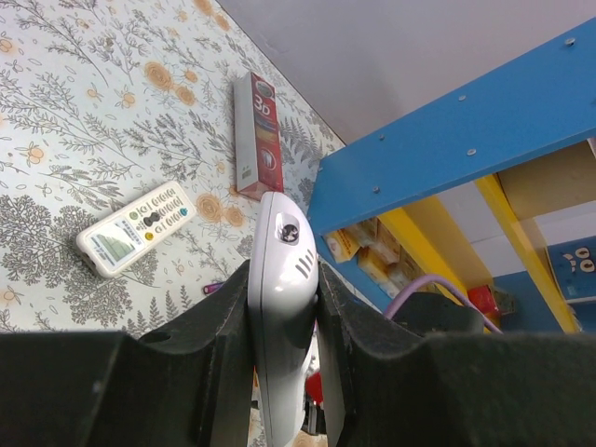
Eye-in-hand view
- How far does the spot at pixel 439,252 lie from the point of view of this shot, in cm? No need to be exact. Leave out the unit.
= 63
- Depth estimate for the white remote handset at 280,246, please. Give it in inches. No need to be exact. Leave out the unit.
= 4
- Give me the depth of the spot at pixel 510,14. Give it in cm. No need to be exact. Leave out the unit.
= 58
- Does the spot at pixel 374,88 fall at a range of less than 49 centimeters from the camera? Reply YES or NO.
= NO
